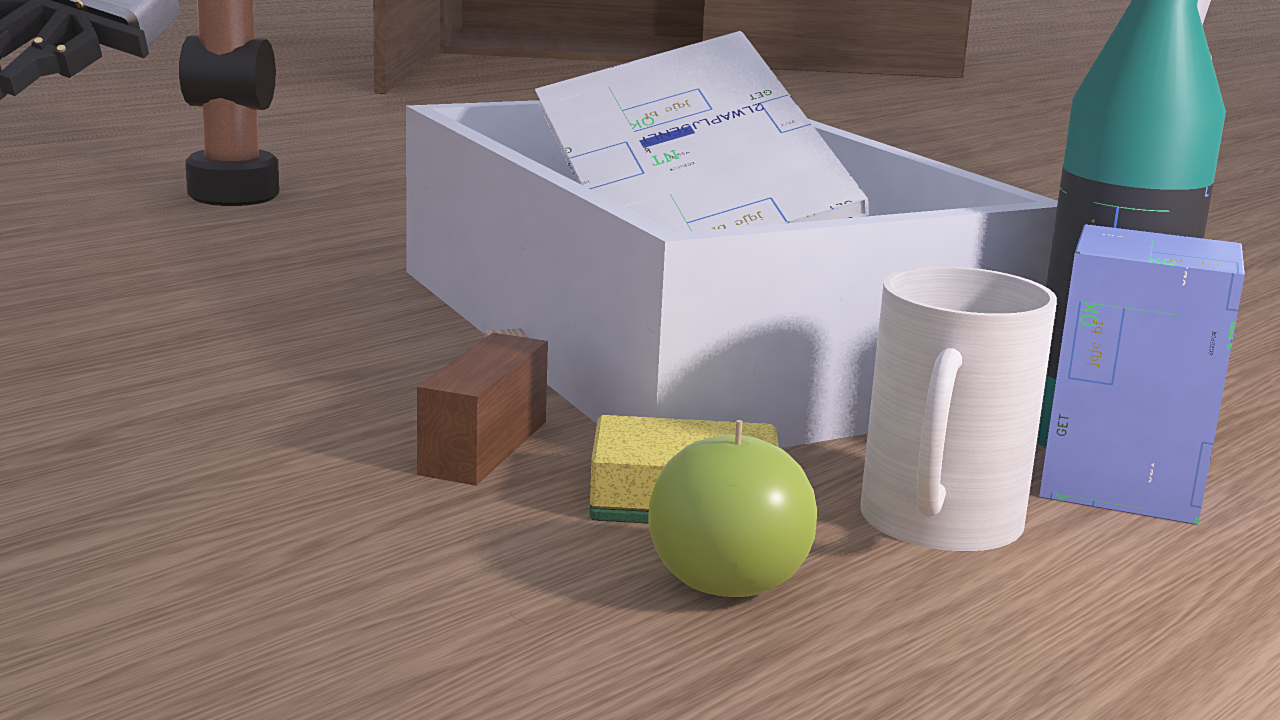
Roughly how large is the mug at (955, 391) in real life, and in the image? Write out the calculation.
Actual span ~ 13.8 cm
Edges: (933, 548), (973, 268)
Span in pixels = sqrt((973 - 933)**2 + (548 - 268)**2) = 283 px
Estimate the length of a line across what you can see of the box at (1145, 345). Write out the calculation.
Actual span ~ 13.8 cm
Edges: (1118, 510), (1164, 234)
Span in pixels = sqrt((1164 - 1118)**2 + (510 - 234)**2) = 280 px
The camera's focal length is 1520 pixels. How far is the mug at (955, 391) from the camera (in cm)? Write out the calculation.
Depth = focal length * actual span / span in pixels = 1520 * 13.8 / 283 = 74.1 cm
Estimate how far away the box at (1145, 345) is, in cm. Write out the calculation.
Depth = focal length * actual span / span in pixels = 1520 * 13.8 / 280 = 74.9 cm
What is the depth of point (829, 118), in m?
1.771
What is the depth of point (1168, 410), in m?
0.728
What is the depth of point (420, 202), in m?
1.047
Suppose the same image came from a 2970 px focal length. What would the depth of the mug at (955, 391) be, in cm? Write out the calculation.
Depth = focal length * actual span / span in pixels = 2970 * 13.8 / 283 = 144.8 cm
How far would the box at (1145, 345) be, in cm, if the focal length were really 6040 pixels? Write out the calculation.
Depth = focal length * actual span / span in pixels = 6040 * 13.8 / 280 = 297.7 cm
